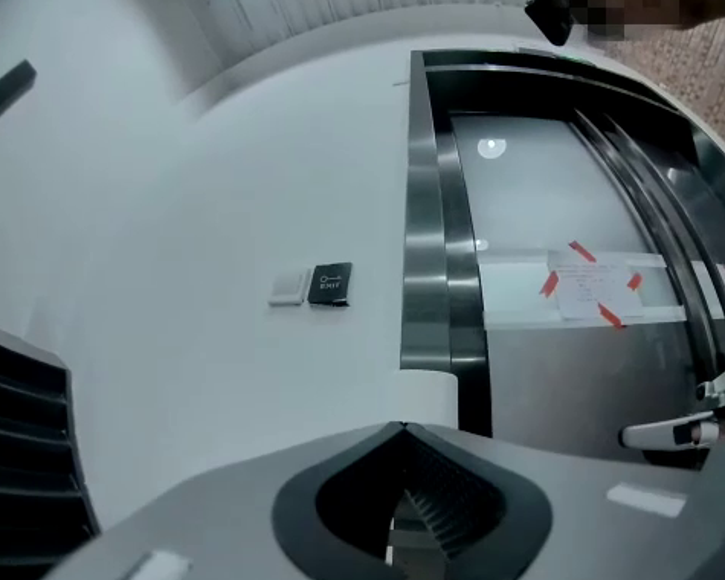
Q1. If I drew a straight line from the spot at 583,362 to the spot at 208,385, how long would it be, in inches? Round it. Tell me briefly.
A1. The 3D distance between the spot at 583,362 and the spot at 208,385 comes to 36 in.

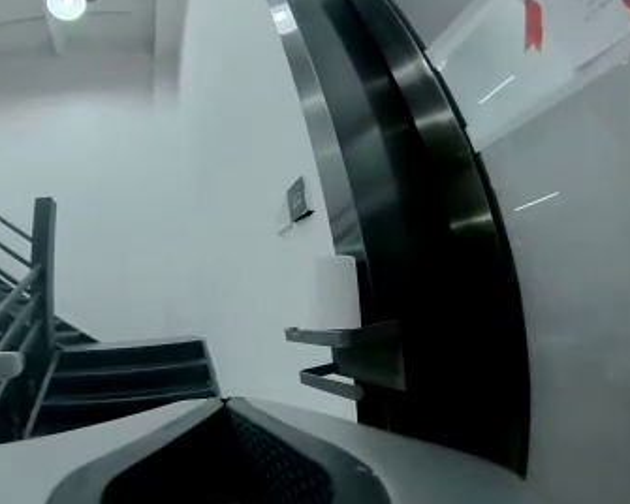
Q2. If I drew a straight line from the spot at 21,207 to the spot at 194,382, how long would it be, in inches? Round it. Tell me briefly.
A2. The 3D distance between the spot at 21,207 and the spot at 194,382 comes to 129 in.

